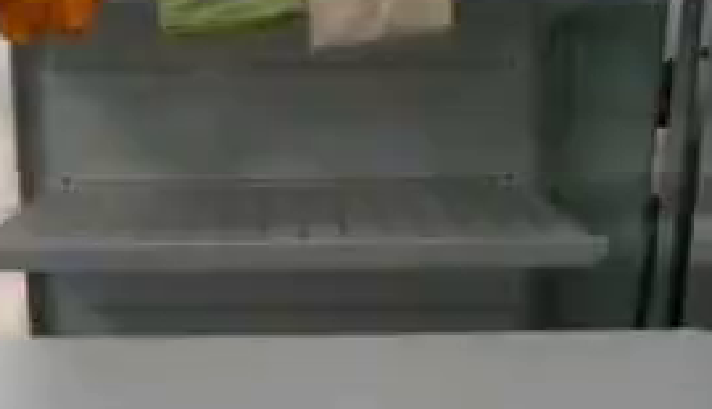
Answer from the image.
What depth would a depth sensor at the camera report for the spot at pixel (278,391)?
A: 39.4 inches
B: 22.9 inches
B

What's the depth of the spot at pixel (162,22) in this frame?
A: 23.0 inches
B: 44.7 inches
B

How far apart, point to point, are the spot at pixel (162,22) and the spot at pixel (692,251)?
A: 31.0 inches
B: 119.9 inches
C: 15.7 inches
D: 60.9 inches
A

